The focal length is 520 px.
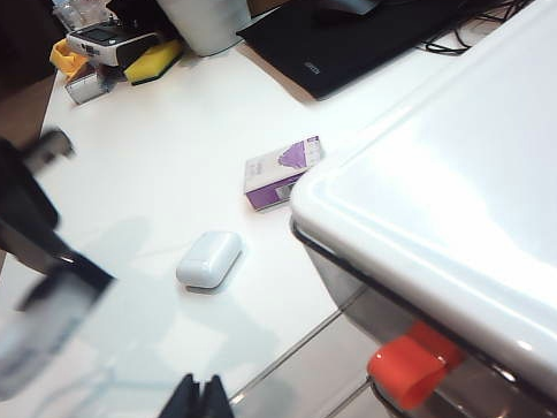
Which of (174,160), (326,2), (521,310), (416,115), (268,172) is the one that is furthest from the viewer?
(326,2)

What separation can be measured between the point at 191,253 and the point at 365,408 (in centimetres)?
19.4

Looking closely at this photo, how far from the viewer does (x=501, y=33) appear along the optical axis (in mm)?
212

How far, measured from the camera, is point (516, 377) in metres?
0.119

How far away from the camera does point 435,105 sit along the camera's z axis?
19.2cm

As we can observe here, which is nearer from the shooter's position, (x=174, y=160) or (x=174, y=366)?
(x=174, y=366)

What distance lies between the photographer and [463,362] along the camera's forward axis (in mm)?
136

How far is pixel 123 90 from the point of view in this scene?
96.3cm

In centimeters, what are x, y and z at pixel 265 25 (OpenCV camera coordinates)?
(-2.1, -29.2, 82.7)

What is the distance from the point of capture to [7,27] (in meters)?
4.030

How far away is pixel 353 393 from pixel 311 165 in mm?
205

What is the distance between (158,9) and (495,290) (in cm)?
100.0

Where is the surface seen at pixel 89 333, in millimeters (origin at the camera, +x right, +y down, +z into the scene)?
(-159, 104, 436)

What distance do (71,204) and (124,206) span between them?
0.356 ft

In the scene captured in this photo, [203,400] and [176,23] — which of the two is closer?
[203,400]

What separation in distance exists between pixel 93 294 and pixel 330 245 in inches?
3.48

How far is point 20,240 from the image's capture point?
0.671 ft

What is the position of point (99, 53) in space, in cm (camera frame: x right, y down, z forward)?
(-35.2, -30.6, 100.9)

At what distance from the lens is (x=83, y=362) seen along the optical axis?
41.1cm

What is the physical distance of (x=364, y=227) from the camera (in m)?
0.157

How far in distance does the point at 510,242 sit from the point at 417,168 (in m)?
0.044

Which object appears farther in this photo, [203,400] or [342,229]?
[342,229]

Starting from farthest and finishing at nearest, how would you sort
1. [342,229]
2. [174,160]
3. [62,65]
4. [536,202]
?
1. [62,65]
2. [174,160]
3. [342,229]
4. [536,202]
